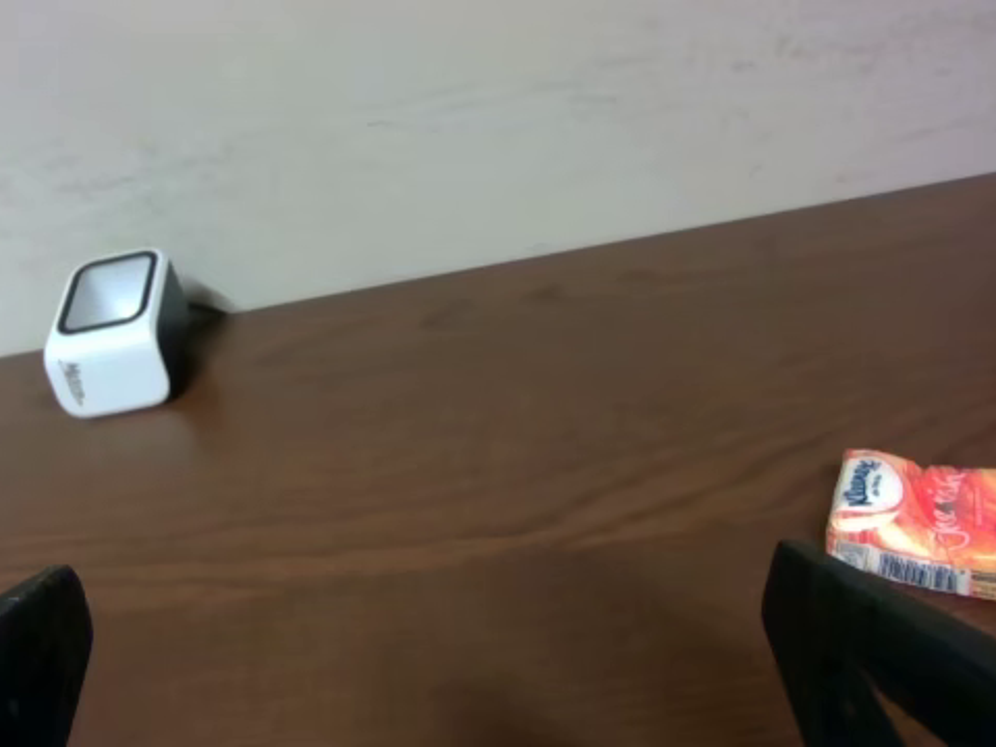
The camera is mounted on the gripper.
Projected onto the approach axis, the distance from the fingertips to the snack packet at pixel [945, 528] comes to 13.7 cm.
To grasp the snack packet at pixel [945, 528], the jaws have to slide right.
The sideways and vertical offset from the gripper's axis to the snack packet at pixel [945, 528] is 20.4 cm to the right and 9.0 cm down.
